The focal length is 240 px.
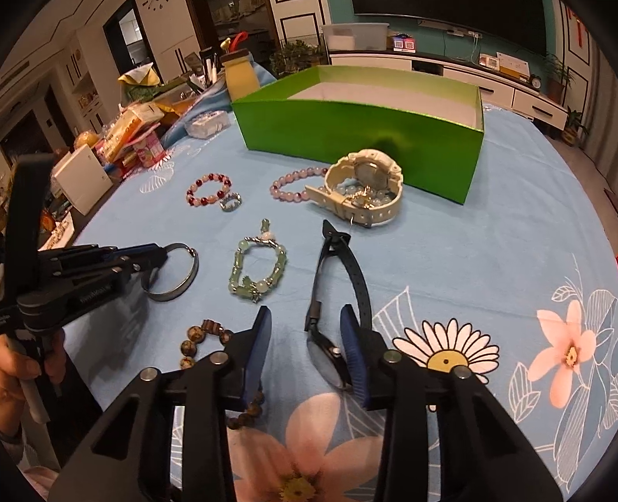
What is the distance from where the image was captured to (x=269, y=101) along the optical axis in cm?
21.3

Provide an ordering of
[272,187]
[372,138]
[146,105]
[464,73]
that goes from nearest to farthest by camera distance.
1. [372,138]
2. [272,187]
3. [146,105]
4. [464,73]

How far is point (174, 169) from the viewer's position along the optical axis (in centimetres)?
31.7

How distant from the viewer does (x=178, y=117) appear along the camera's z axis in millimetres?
422

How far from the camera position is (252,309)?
0.506ft

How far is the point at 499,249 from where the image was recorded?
147 millimetres

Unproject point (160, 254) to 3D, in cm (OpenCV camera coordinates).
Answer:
(-13.5, 0.4, 18.9)

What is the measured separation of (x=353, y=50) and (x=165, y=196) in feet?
5.78

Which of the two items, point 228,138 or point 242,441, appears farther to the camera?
point 228,138

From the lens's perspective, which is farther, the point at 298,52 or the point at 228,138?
the point at 298,52

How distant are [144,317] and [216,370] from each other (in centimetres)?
14.3

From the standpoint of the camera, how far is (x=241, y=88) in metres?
0.40

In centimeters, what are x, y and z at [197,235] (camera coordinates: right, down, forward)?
(-10.5, -1.5, 21.0)

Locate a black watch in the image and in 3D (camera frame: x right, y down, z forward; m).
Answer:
(329, 348), at (0.010, 0.045, 0.103)

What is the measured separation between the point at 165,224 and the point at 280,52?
2.00m

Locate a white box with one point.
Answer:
(82, 181)

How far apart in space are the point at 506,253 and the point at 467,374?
0.14 m

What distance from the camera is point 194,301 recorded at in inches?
6.48

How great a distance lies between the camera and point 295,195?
0.691 feet
